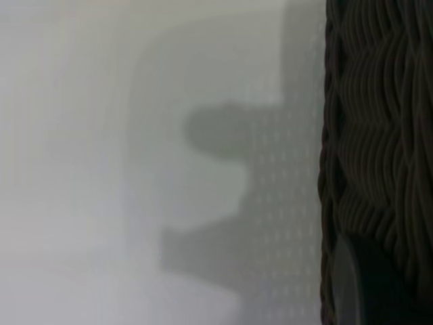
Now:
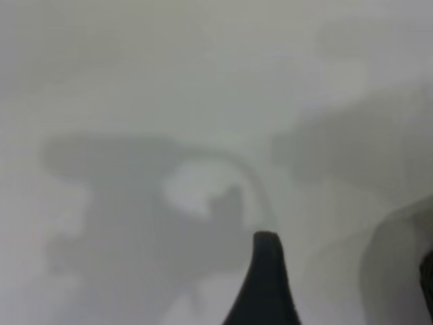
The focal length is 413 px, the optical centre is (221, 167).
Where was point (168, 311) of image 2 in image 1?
out of view
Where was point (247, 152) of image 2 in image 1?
[282, 194]
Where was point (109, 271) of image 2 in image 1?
out of view
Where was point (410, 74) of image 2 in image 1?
out of view
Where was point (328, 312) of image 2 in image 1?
out of view
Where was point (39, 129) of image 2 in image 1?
[37, 200]
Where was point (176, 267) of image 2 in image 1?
out of view
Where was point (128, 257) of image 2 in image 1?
out of view
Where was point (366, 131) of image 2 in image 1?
out of view
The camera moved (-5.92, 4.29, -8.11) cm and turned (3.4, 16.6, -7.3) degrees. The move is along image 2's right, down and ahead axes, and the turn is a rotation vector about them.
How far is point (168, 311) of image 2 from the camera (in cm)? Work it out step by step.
In image 1: out of view, so can't triangulate
Depth ≈ 31.1 cm
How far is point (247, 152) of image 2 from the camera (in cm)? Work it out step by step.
In image 1: (282, 194)
Lens distortion: small
Without the rotation = (282, 194) rotated by (-3.4, -16.6, 7.3) degrees = (156, 219)
Disparity in x = 156 - 247 = -91 px
Pixels from centre = 156 - 221 = -65 px
Depth = (focal length * move right - pixels from centre * move ahead) / disparity = (413 * (-5.92) - (-65) * (-8.11)) / (-91) = (-2444.96 - 527.15) / (-91) = -2972.11 / (-91) = 32.7 cm
